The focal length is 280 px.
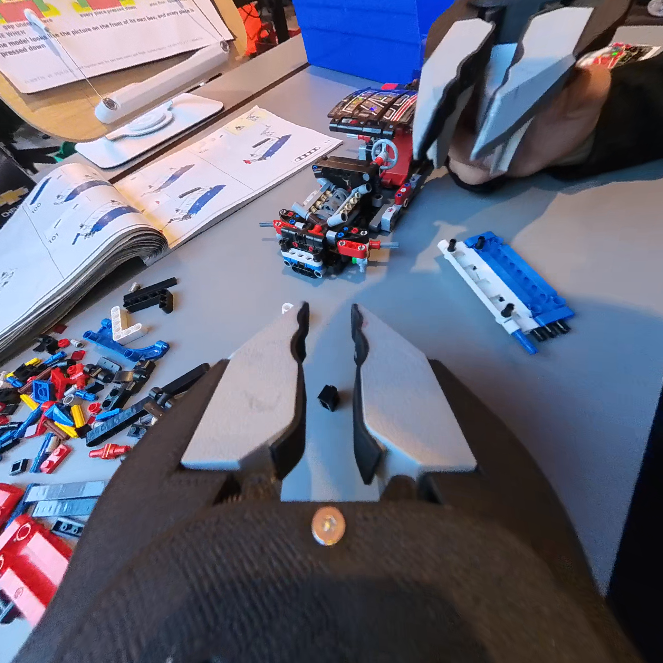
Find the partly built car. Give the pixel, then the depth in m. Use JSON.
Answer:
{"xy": [344, 200], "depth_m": 0.236}

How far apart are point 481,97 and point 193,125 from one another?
452mm

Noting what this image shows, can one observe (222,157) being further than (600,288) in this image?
Yes

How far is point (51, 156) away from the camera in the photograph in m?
1.986

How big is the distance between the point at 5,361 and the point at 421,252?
1.189ft

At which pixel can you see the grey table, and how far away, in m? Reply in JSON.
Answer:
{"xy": [539, 407], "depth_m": 0.157}

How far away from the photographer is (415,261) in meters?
0.229

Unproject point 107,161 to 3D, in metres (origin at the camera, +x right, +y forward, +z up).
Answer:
(-0.337, 0.419, 0.256)

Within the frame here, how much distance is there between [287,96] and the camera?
0.460m

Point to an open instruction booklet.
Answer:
(143,200)

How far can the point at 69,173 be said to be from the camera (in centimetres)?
31.5

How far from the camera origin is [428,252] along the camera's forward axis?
232 millimetres

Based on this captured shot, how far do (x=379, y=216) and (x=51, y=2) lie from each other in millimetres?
426

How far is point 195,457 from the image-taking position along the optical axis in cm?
6.5

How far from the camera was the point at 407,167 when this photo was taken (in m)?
0.250

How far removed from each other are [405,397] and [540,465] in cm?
11.7

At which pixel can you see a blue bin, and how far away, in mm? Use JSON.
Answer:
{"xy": [358, 31], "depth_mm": 403}

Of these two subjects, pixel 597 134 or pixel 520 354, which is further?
pixel 597 134

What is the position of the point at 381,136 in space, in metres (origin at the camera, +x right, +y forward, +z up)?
(0.039, 0.222, 0.155)

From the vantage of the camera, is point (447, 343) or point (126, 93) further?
point (126, 93)

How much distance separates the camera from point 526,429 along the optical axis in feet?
0.500
